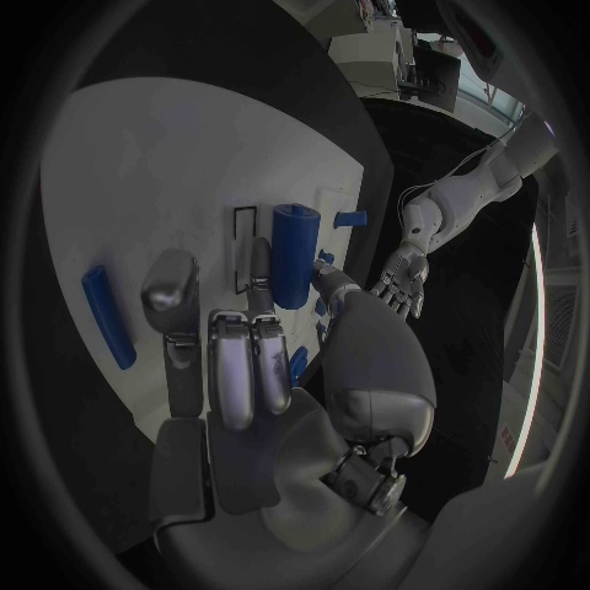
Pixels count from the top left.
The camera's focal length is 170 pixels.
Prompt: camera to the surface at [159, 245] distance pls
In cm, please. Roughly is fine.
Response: 8 centimeters

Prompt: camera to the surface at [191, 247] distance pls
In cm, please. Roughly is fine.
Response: 10 centimeters

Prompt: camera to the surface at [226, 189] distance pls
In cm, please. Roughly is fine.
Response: 10 centimeters

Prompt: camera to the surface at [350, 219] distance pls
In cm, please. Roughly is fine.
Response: 21 centimeters

